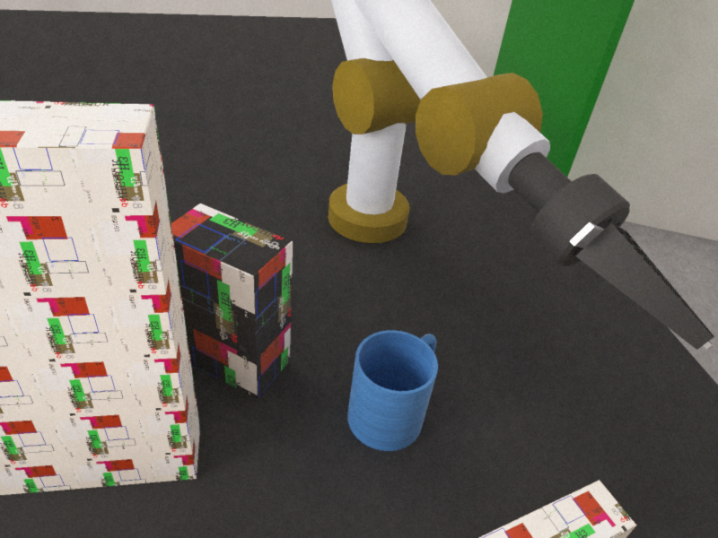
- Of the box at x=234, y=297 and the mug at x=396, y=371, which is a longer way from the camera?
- The mug
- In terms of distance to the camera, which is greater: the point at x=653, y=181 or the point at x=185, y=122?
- The point at x=653, y=181
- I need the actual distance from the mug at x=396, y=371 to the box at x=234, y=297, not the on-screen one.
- About 18.4 cm
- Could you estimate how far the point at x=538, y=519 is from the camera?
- About 46.2 cm
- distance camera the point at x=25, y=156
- About 29.0 cm
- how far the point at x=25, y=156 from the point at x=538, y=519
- About 44.2 cm
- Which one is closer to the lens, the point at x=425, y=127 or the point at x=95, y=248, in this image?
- The point at x=95, y=248
